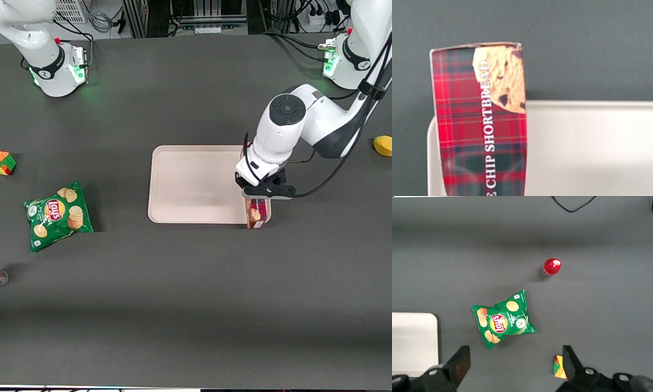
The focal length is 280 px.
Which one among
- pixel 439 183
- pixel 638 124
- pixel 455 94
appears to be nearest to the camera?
pixel 455 94

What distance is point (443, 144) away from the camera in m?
0.121

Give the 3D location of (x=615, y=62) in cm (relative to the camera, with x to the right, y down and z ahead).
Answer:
(8.9, -3.4, 26.9)

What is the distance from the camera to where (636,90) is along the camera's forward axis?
271 mm

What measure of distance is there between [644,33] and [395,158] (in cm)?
26.3

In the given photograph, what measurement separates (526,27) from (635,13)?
105 mm

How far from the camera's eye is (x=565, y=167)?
255 millimetres

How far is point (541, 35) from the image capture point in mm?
260

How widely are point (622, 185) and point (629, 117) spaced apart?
0.066 m

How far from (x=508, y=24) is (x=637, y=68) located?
13.1 cm

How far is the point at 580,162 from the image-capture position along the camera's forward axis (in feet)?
0.844

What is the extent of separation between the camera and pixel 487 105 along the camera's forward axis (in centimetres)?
12.1

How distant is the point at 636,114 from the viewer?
0.267 meters

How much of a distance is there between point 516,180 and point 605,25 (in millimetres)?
197

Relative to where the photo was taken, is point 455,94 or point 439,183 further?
point 439,183

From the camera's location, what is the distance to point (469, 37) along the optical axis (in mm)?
253

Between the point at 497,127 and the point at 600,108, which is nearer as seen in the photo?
the point at 497,127

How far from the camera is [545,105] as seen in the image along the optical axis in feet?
0.842

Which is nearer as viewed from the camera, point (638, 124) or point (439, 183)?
point (439, 183)

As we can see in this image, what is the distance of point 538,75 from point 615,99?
78 millimetres

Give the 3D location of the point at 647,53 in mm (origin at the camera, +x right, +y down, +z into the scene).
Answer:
(120, -42, 273)

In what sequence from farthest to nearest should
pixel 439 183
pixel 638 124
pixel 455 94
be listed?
pixel 638 124, pixel 439 183, pixel 455 94

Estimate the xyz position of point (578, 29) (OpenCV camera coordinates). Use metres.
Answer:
(0.052, -0.063, 0.265)
